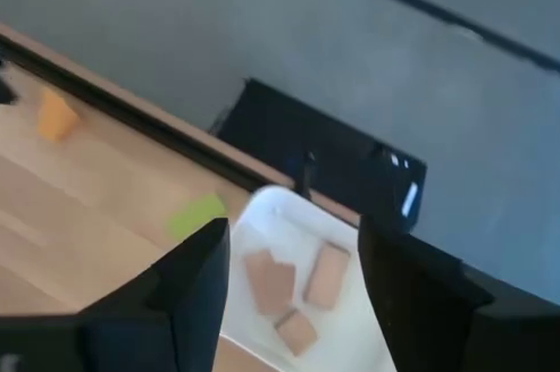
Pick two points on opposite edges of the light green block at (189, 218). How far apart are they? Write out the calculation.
Actual size: about 6.6 cm
Edges: (168, 231), (222, 201)
Apparent size = sqrt((222 - 168)^2 + (231 - 201)^2) = 62 px
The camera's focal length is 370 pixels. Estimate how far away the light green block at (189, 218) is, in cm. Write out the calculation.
Depth = focal length * actual size / apparent size = 370 * 6.6 / 62 = 39.4 cm
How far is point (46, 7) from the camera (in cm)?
136.4
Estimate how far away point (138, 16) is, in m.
1.389
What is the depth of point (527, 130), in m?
1.374
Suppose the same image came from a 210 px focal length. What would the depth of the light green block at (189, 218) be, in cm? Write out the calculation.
Depth = focal length * actual size / apparent size = 210 * 6.6 / 62 = 22.4 cm
